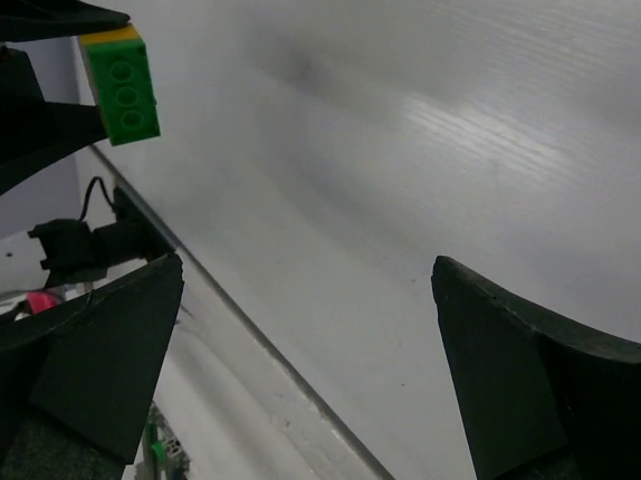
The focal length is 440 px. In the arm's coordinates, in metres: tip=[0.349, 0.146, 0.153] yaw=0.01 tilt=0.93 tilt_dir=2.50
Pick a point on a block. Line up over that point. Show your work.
Block: at (115, 55)
Going straight down, the gripper lands at: (501, 181)
Gap right in the picture ~ -0.165 m
Gap up in the picture ~ 0.065 m
Picture right, in the arm's axes = (cos(yaw), sin(yaw)) = (cos(0.01), sin(0.01)) = (1.000, 0.010)
Picture up, in the arm's axes = (-sin(yaw), cos(yaw)) = (-0.010, 1.000)
Move = gap right * picture right + gap up * picture up = -0.165 * (1.000, 0.010) + 0.065 * (-0.010, 1.000) = (-0.166, 0.063) m
Goal = tip + move = (0.349, 0.146) + (-0.166, 0.063) = (0.183, 0.209) m
Length of the move = sqrt((-0.166)**2 + 0.063**2) = 0.178 m
Already lined up (within 0.02 m)? 0.178 >= 0.02, so no
